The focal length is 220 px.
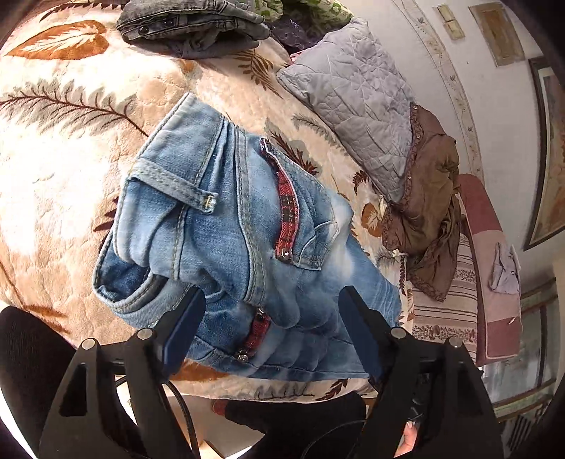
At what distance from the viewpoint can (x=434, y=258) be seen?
58.8cm

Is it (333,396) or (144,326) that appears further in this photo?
(333,396)

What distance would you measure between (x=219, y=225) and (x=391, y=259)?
61.6 cm

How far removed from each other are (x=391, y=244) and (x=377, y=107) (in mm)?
399

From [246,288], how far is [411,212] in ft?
1.84

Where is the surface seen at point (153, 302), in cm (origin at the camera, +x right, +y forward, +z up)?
(-7.4, 11.7, -4.5)

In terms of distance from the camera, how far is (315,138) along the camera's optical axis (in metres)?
0.43

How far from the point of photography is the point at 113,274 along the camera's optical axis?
118 millimetres

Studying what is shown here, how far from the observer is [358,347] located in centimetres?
8.0

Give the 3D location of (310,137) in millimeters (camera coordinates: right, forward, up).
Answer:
(83, 419, 195)

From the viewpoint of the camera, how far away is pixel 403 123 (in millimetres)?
508

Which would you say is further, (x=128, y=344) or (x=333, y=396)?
(x=333, y=396)

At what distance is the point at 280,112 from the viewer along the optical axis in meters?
0.36

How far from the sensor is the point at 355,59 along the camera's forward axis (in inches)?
15.87

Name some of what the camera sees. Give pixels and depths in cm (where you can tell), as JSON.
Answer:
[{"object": "leaf-patterned blanket", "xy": [53, 177]}, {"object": "folded pants", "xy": [230, 240], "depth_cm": 13.7}]

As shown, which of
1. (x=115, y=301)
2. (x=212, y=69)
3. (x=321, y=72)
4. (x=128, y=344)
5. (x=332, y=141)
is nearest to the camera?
(x=128, y=344)

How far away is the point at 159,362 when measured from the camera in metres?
0.06

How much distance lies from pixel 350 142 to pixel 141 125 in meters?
0.50
